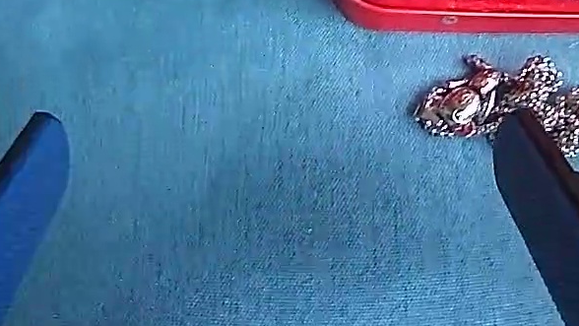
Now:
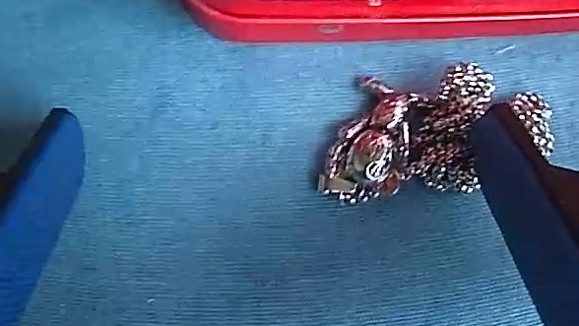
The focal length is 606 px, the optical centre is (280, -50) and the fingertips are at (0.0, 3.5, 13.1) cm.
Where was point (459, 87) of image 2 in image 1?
[533, 73]
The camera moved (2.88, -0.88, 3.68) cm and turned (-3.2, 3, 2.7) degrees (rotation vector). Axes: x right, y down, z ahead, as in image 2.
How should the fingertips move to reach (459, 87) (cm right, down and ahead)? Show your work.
Match in image 1: (533, 73)
Lens distortion: large, but it mostly cancels out here
Without the rotation = (533, 73) rotated by (3.2, -3, -2.7) degrees = (499, 25)
Disparity in y = 25 - 87 = -62 px
Pixels from centre = 25 - (-50) = 75 px
Depth = (focal length * move down - pixels from centre * move ahead) / disparity = (606 * (-0.88) - 75 * 3.68) / (-62) = (-533.28 - 276) / (-62) = -809.28 / (-62) = 13.1 cm
Right of the camera ≈ 4.0 cm
Down from the camera ≈ 3.1 cm
Offset = (right, down, depth) - fingertips = (4.0, 3.1, 13.1) - (0.0, 3.5, 13.1) = (4.0, -0.4, 0.0) cm
Would the fingertips close on that exact spot? maybe
